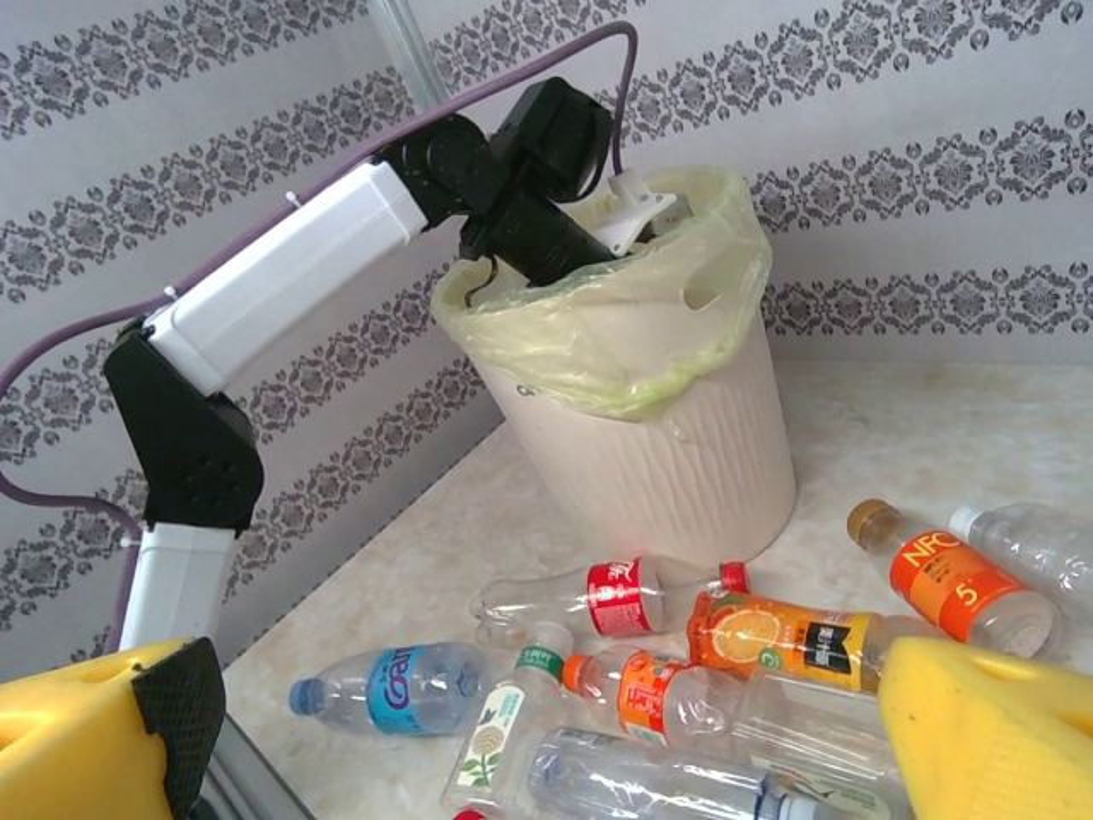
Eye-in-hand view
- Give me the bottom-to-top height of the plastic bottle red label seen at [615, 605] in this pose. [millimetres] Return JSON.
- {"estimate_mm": 63}
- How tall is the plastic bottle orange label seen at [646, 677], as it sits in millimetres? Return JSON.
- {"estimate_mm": 57}
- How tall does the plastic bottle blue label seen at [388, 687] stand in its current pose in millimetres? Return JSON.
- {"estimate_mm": 73}
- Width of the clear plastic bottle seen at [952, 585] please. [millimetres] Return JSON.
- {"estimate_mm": 55}
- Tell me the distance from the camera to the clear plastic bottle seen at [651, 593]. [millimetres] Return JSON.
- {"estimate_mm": 540}
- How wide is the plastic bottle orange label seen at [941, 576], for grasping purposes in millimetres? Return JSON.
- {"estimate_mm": 68}
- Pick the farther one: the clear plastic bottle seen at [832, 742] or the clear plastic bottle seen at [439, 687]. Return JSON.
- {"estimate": "clear plastic bottle seen at [439, 687]"}
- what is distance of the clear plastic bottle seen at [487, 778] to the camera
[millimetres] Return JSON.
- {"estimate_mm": 443}
